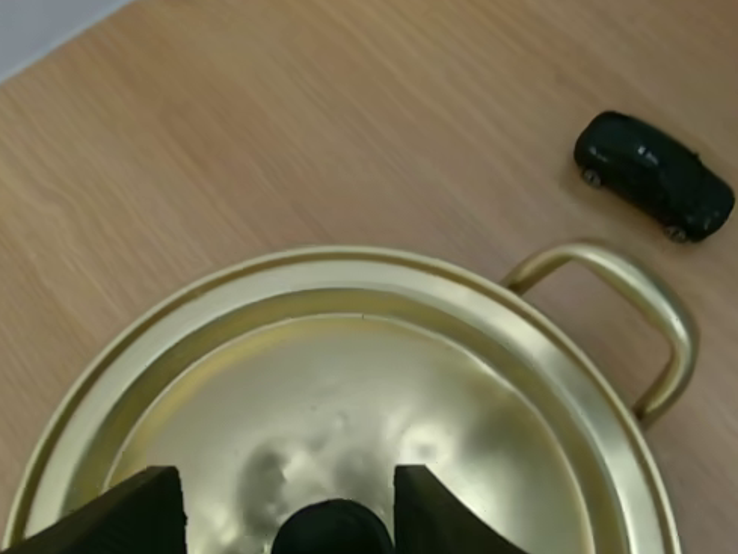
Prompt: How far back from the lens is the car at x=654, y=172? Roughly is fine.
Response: ~0.24 m

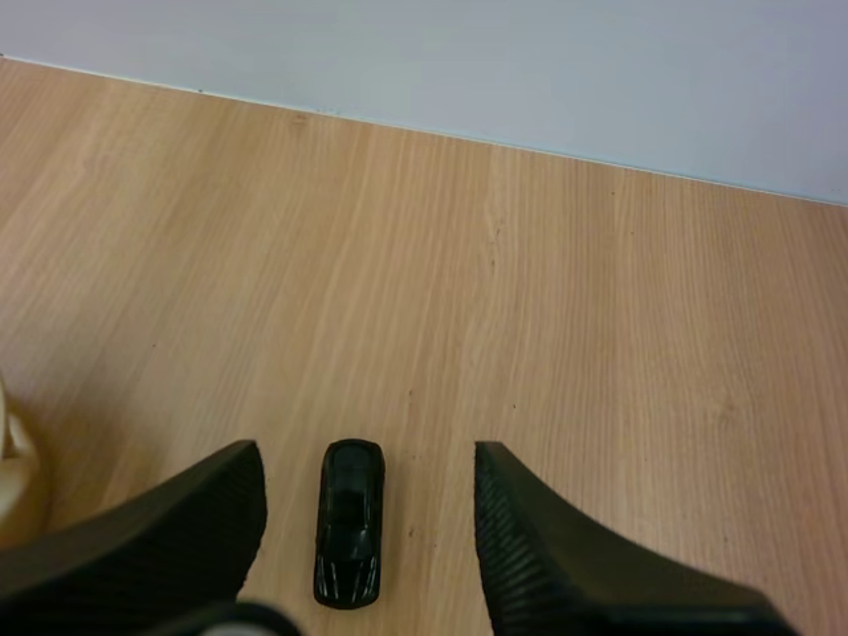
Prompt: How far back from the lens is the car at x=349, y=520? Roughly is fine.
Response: ~0.21 m

